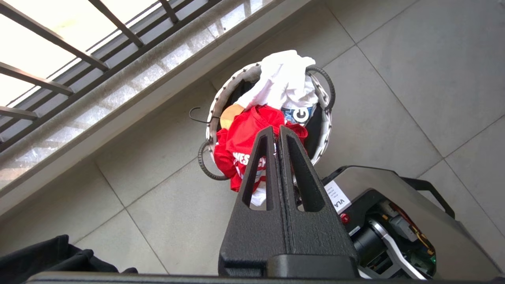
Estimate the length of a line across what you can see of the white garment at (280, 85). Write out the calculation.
Real span ≈ 18.3 cm
Edges: (260, 75), (316, 102)
Span in pixels = √((316 - 260)² + (102 - 75)²) = 62 px
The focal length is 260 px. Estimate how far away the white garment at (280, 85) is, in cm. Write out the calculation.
Depth = focal length × real span / span in pixels = 260 × 18.3 / 62 = 76.7 cm
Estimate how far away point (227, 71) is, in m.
1.153
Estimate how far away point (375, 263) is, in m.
0.859
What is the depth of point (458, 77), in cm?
111.6
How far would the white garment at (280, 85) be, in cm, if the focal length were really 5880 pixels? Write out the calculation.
Depth = focal length × real span / span in pixels = 5880 × 18.3 / 62 = 1735.5 cm
